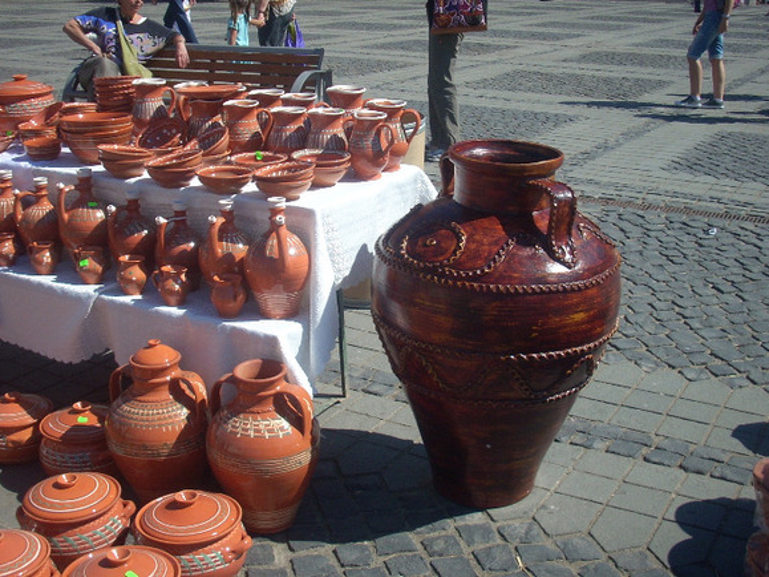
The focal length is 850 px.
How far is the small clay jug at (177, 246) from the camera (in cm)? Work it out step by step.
Edge pixels: (178, 202), (194, 289)
Physical span: about 33.4 cm
Apparent span = sqrt((194 - 178)^2 + (289 - 202)^2) = 88 px
Depth = focal length * physical span / apparent span = 850 * 33.4 / 88 = 322.6 cm
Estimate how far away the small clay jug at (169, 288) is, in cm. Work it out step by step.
Edge pixels: (171, 264), (171, 306)
Physical span: about 15.4 cm
Apparent span = 306 - 264 = 42 px
Depth = focal length * physical span / apparent span = 850 * 15.4 / 42 = 311.7 cm
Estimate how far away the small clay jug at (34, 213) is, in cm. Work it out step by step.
Edge pixels: (34, 177), (47, 243)
Physical span: about 27.3 cm
Apparent span = sqrt((47 - 34)^2 + (243 - 177)^2) = 67 px
Depth = focal length * physical span / apparent span = 850 * 27.3 / 67 = 346.3 cm
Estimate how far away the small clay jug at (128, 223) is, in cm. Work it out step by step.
Edge pixels: (131, 193), (131, 255)
Physical span: about 24.2 cm
Apparent span = 255 - 193 = 62 px
Depth = focal length * physical span / apparent span = 850 * 24.2 / 62 = 331.8 cm
